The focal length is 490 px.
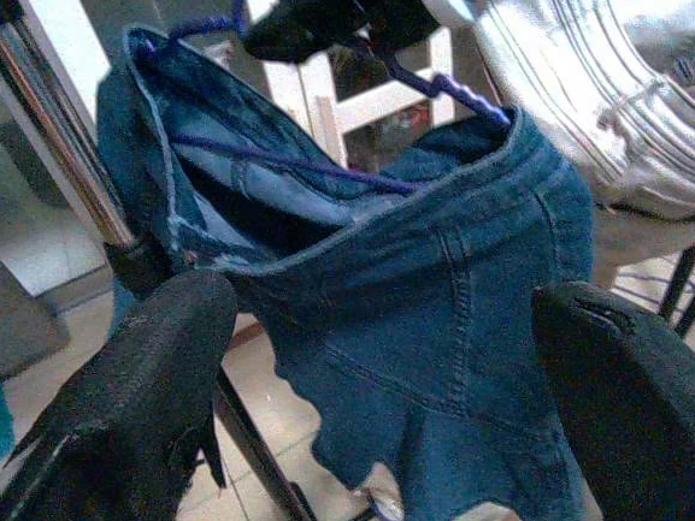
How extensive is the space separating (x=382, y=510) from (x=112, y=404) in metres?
0.884

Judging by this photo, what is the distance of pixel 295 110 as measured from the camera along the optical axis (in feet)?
3.149

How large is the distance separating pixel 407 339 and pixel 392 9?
0.637 feet

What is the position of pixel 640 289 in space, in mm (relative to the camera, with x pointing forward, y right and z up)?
(1033, 615, -61)

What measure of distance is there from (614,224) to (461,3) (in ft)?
1.103

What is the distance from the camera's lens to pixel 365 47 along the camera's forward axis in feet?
0.784

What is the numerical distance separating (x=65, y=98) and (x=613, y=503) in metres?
0.268

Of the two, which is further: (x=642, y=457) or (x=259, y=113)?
(x=259, y=113)

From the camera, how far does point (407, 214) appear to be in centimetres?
25.9

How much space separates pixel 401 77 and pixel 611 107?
24.8 cm

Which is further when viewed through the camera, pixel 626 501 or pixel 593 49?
pixel 593 49

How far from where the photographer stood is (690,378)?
6.5cm

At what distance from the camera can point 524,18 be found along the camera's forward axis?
0.432 meters

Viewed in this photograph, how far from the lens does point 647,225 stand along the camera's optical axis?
1.461 feet

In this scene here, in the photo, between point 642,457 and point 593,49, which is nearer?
point 642,457

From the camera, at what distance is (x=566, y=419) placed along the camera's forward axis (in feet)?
0.285

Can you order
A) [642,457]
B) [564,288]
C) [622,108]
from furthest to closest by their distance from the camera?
[622,108] > [564,288] > [642,457]

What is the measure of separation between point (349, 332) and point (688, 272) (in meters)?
0.683

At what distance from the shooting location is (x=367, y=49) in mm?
240

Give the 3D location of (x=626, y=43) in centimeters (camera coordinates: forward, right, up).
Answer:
(41.2, 23.5, 18.2)

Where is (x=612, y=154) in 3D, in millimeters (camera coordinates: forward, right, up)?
(404, 218, 87)

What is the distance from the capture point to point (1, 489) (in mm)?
53

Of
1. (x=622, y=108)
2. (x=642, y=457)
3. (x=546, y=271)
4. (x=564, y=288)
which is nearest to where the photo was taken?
(x=642, y=457)
